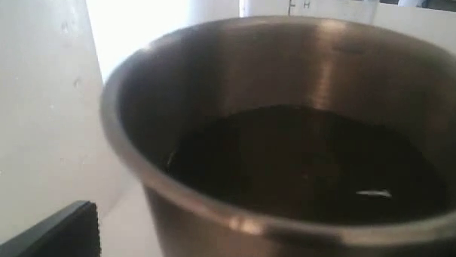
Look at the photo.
finger alignment to the tumbler at (44, 72): Left: 7.9 centimeters, then up: 3.9 centimeters
jaw tips to the tumbler at (44, 72) forward along the approach axis: 4.5 centimeters
